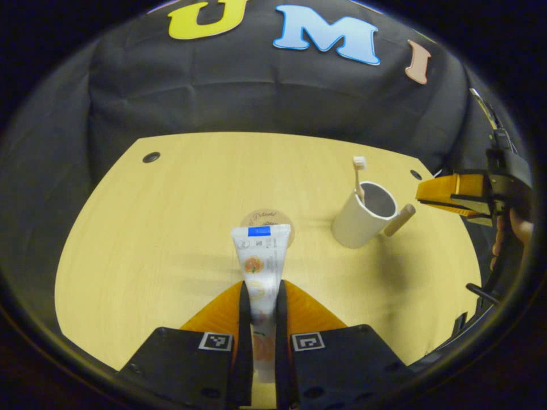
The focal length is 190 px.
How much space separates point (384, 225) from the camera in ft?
0.841

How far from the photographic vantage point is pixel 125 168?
408 millimetres

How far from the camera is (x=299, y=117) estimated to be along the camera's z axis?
2.051ft

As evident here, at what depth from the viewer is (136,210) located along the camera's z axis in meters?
0.318

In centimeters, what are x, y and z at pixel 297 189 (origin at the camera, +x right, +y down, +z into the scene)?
(5.6, -4.2, 42.0)

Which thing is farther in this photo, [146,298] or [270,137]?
[270,137]

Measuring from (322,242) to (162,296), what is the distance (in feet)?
1.006

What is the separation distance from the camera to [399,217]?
26.8 cm

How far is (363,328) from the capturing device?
0.201 ft

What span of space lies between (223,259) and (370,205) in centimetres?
29.3

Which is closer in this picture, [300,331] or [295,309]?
[300,331]

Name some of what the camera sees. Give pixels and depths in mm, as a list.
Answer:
- table [155,257]: 262 mm
- toothpaste [261,259]: 122 mm

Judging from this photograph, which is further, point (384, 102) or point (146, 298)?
point (384, 102)

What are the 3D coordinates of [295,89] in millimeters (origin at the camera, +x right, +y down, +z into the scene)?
(89, -486, 540)

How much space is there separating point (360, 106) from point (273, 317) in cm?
79.3

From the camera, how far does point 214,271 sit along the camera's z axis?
0.880 feet

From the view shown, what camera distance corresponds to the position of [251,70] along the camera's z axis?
1.572 feet

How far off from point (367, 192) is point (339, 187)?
142mm
